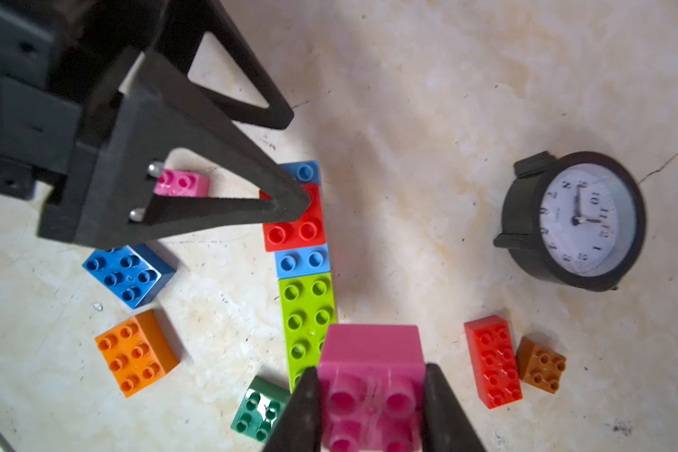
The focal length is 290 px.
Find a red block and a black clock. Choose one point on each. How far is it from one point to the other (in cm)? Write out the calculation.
Red block: pixel (496, 383), depth: about 24.6 cm
Black clock: pixel (572, 234), depth: about 25.5 cm
Difference across the image: about 13.5 cm
Depth difference = 25.5 - 24.6 = 0.9 cm
Straight-line distance = sqrt(difference across the image^2 + depth difference^2) = sqrt(13.5^2 + 0.9^2) = 13.5 cm
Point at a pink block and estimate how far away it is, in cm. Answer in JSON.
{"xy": [372, 366], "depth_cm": 8.7}
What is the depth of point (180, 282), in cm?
24.4
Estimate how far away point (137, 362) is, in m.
0.221
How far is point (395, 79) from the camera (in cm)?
27.2
